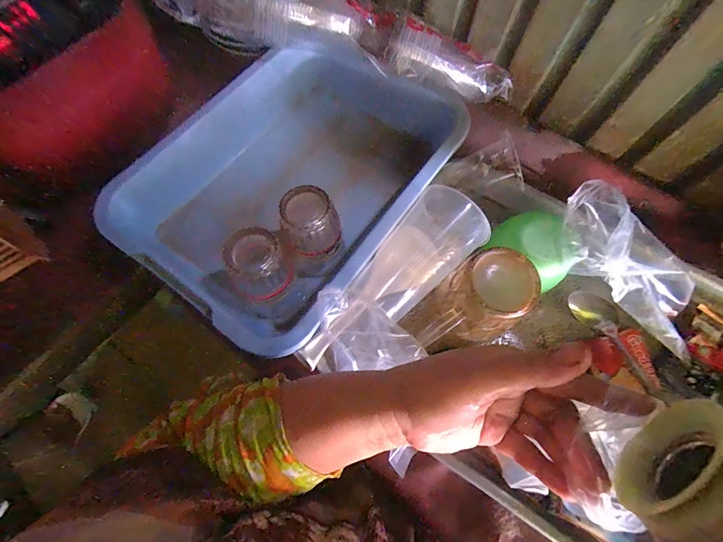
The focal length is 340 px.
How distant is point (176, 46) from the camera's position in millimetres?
466

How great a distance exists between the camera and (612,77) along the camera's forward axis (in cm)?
40.8

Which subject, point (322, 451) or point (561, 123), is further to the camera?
point (561, 123)

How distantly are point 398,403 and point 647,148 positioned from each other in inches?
19.07

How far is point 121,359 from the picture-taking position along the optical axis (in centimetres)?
47.9

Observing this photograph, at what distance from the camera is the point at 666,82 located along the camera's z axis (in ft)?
1.249

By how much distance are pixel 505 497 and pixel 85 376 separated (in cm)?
51.0

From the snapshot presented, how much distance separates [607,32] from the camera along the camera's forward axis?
37.8cm

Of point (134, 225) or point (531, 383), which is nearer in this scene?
point (531, 383)

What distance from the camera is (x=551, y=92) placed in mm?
459

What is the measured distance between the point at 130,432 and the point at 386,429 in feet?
1.671

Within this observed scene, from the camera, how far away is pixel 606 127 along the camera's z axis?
1.475 feet

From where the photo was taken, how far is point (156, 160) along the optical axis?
0.379 metres

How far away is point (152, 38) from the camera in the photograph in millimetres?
410

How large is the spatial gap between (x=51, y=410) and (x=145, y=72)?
1.430 ft

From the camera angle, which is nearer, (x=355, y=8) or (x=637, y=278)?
(x=637, y=278)

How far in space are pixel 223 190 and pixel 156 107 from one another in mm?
160

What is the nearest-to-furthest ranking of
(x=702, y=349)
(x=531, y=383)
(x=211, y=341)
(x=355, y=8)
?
1. (x=531, y=383)
2. (x=702, y=349)
3. (x=355, y=8)
4. (x=211, y=341)

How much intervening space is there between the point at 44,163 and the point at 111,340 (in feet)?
0.773

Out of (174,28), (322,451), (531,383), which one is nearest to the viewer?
(531,383)

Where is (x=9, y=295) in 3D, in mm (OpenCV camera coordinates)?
(-421, 30, 404)

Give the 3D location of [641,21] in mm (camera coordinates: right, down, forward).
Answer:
(293, -262, 354)

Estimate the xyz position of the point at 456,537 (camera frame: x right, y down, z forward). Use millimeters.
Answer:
(89, 248, 315)
